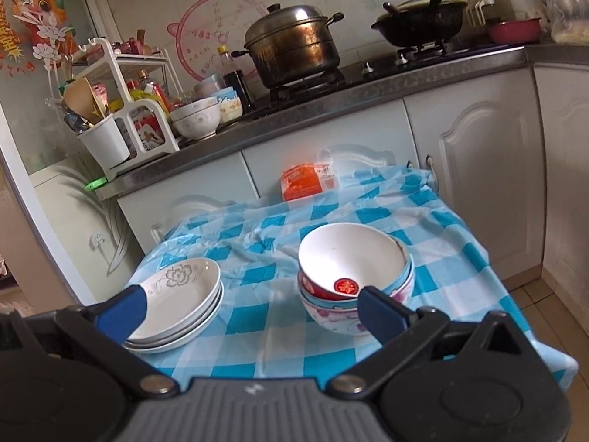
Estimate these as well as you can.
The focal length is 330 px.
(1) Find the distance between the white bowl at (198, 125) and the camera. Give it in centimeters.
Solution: Looks like 76.0 cm.
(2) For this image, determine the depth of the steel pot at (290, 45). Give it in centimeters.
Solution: Maybe 79.5 cm.
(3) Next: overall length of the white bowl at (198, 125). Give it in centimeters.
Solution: About 10.8 cm.
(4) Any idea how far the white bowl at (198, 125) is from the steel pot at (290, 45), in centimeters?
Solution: They're about 33.8 cm apart.
